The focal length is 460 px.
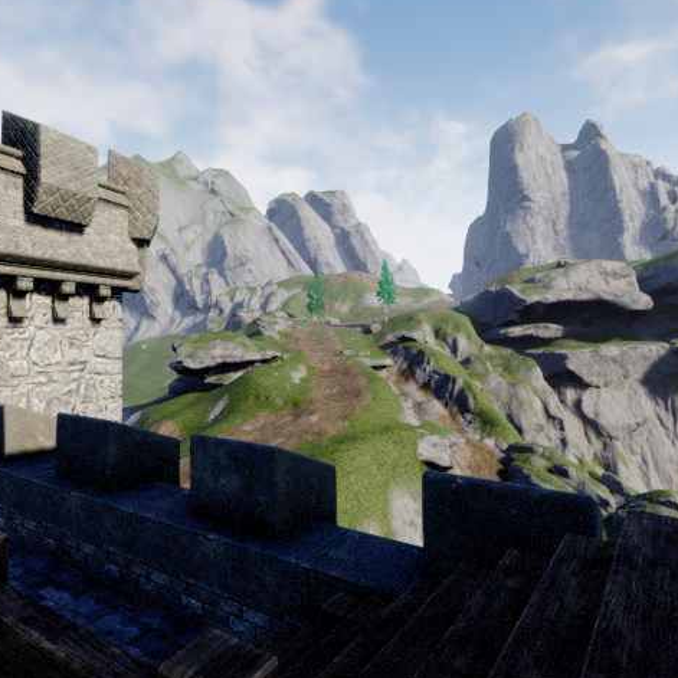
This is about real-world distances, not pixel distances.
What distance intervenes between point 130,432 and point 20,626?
625 centimetres

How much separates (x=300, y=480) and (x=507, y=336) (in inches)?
2749

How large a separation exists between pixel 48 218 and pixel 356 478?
27.4 m

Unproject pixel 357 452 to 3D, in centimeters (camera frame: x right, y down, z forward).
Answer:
(144, 847, 3450)

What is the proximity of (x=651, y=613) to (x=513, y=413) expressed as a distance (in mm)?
60323

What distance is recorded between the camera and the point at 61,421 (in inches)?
282

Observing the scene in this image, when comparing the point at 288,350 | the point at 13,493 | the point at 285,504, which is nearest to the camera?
the point at 285,504

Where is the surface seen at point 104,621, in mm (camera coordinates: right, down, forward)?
(-2649, 3193, 5341)

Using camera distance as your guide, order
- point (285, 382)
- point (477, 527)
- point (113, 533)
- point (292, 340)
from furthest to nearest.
1. point (292, 340)
2. point (285, 382)
3. point (113, 533)
4. point (477, 527)

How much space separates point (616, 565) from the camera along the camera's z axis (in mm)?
2004

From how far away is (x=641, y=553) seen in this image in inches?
82.7

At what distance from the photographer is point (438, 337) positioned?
2795 inches

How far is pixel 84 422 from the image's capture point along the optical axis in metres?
6.83

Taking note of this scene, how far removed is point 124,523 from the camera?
590cm

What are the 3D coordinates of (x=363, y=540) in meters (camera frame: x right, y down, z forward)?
(0.27, 2.14, 4.95)

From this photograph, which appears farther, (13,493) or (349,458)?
(349,458)

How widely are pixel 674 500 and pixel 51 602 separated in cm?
3966

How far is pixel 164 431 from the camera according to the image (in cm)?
4795

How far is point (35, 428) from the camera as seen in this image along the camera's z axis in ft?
28.0

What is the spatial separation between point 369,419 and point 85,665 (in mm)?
41498

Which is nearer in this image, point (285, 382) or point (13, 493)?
point (13, 493)

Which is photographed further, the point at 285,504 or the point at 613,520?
the point at 613,520

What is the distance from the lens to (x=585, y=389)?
66975 millimetres
